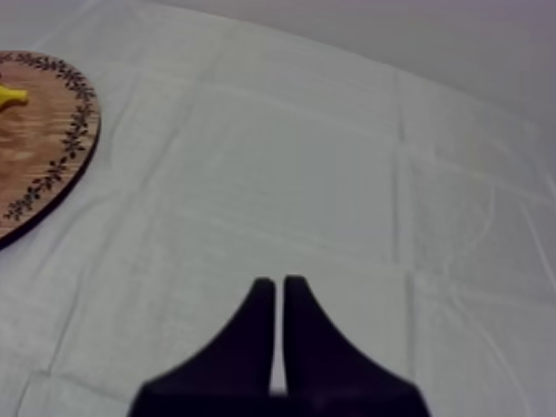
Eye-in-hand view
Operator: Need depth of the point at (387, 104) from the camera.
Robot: 53 centimetres
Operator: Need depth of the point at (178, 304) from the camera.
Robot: 29 centimetres
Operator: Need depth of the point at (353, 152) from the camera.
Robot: 45 centimetres
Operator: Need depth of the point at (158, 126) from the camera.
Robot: 41 centimetres
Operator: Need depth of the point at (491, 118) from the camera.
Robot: 58 centimetres
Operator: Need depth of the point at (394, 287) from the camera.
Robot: 34 centimetres
